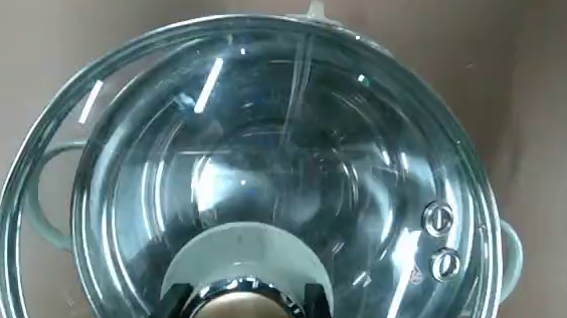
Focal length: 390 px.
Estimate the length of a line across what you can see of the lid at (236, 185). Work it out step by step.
Physical size: about 24.3 cm
Edge pixels: (10, 173), (492, 199)
Size in the image = sqrt((492 - 10)^2 + (199 - 173)^2) = 483 px
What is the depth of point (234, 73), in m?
0.237
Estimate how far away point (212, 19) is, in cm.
19.3
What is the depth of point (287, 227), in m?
0.301
